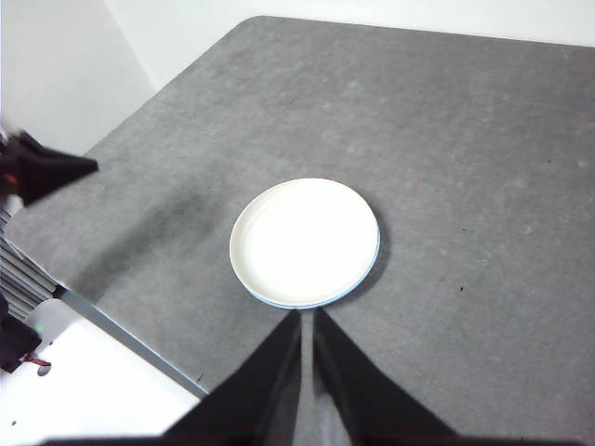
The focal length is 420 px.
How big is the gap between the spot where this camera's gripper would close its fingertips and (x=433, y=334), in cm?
38.9

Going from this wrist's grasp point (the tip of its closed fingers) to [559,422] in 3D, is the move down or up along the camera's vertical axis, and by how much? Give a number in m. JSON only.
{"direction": "down", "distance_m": 0.160}

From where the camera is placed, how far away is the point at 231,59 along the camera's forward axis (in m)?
0.944

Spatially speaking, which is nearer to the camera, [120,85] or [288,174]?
[288,174]

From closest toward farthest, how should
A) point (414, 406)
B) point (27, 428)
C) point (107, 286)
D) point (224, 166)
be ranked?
1. point (414, 406)
2. point (27, 428)
3. point (107, 286)
4. point (224, 166)

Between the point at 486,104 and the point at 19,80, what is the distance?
1248 millimetres

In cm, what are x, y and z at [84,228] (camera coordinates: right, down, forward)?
(-37.3, 1.1, 71.3)

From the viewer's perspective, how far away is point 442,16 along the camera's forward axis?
80.9cm

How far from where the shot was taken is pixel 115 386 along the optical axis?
0.525 meters

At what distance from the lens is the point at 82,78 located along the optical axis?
134.6 cm

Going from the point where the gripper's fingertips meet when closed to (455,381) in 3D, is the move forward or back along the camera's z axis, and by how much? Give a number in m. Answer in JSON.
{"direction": "forward", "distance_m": 0.315}

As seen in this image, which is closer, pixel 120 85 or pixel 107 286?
pixel 107 286

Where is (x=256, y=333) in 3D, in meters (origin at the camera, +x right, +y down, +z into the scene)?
(-0.061, 0.140, 0.527)

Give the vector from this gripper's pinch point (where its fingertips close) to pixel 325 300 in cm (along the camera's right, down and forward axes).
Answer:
(2.4, 6.7, 38.9)

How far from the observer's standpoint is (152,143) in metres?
0.818

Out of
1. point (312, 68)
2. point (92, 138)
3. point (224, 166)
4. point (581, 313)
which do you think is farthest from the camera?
point (92, 138)

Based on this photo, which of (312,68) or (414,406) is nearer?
(414,406)

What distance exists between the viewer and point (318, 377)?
108 millimetres

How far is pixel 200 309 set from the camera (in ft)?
1.855

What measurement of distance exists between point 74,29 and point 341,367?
59.39 inches

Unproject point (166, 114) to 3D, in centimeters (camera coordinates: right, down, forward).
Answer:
(-28.4, -22.1, 86.5)

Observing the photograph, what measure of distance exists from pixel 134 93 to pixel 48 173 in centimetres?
118.1

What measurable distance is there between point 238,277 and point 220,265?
0.068 m

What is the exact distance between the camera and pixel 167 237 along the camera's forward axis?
25.91 inches

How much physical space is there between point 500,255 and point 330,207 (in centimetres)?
23.0

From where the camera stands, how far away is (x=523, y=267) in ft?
1.629

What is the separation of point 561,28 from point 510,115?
211 mm
